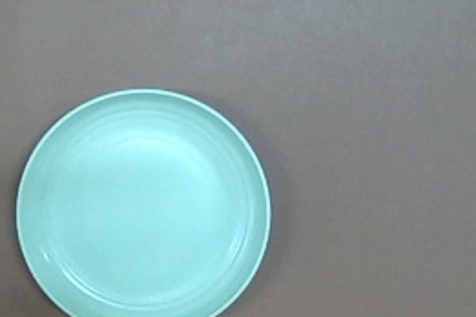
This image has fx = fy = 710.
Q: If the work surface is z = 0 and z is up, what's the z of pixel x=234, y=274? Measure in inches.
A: It's 0.6 inches up.
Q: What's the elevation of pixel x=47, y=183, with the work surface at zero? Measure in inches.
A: It's 0.6 inches up.
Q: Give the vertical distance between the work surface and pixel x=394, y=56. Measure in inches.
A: Its height is 0.0 inches.
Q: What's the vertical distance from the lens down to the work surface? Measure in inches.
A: The camera is at 22.5 inches.
